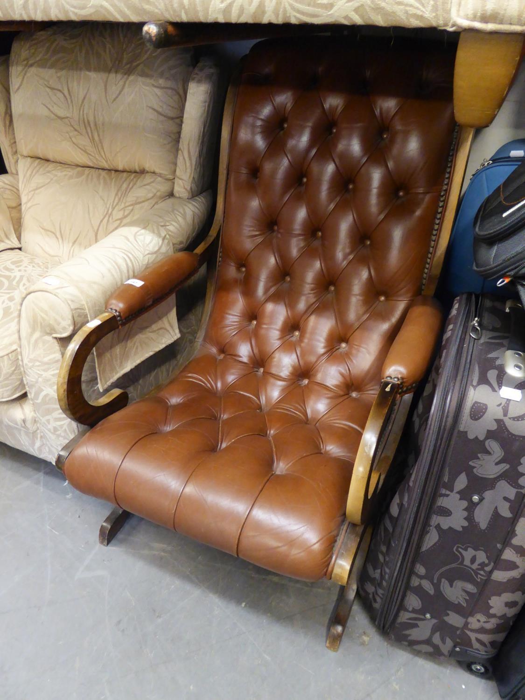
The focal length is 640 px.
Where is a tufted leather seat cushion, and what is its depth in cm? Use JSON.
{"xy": [292, 306], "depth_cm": 140.1}
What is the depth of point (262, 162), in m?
1.382
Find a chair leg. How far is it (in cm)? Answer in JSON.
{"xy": [347, 593], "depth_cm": 124.6}
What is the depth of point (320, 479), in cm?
111.4
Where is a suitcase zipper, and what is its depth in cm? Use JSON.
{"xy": [430, 454], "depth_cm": 101.5}
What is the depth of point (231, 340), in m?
1.446
